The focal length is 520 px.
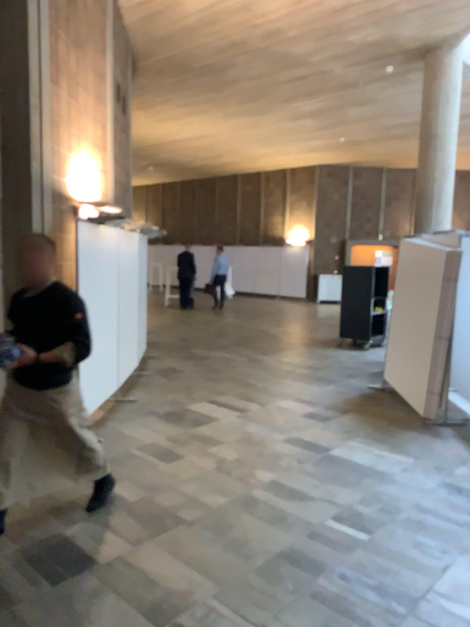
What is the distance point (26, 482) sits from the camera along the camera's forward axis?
119 inches

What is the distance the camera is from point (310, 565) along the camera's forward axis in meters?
2.84

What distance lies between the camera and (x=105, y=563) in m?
2.81

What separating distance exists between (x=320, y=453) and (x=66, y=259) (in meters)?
2.87

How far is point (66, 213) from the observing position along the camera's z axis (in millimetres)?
4723

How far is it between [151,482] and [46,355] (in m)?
1.43

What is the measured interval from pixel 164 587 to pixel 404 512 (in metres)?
1.69

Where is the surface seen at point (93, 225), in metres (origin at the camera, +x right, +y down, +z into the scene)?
(-1.37, -0.83, 4.97)

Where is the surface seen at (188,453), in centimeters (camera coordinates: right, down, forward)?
(-40, 118, 432)

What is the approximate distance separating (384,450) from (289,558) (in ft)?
6.02

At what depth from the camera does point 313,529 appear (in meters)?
3.21

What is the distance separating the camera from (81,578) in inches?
105

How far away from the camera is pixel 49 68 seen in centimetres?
425

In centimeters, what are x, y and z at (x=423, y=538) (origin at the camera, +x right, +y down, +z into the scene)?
(113, 137, 312)

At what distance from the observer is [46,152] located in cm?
433

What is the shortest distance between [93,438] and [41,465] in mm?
370

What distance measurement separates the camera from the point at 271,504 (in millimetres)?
3500

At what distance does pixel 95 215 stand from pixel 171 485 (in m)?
2.54
